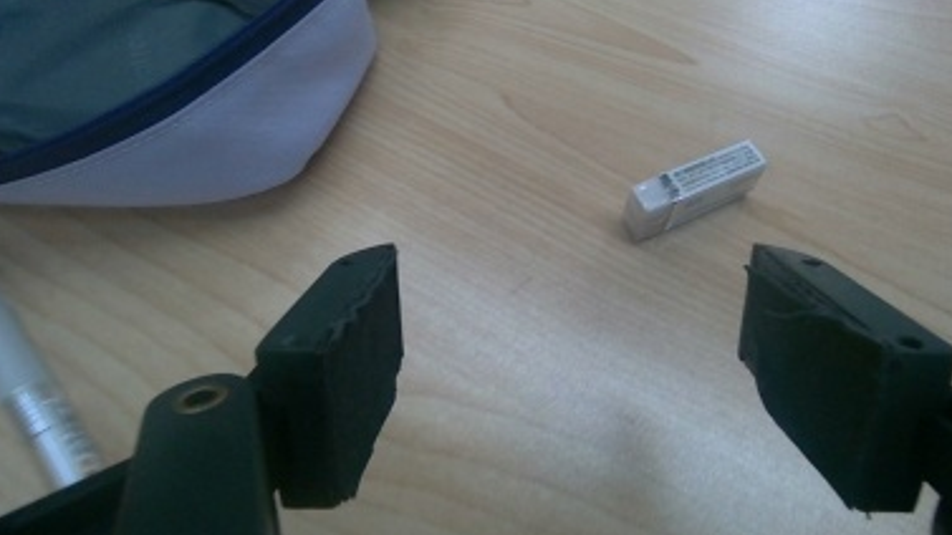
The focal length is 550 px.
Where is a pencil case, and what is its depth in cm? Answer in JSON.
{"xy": [215, 69], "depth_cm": 14.4}
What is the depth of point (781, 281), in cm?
8.8
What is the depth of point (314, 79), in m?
0.170
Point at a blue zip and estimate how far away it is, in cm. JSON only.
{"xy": [122, 122], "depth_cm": 13.5}
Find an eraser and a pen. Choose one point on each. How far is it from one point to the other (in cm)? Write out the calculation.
Eraser: at (705, 182), depth ≈ 16.2 cm
Pen: at (23, 389), depth ≈ 14.9 cm
Offset in the image plane ≈ 19.9 cm
Depth offset = 16.2 - 14.9 = 1.3 cm
Distance = √(offset in the image plane² + depth offset²) = √(19.9² + 1.3²) = 19.9 cm
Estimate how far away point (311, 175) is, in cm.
18.5
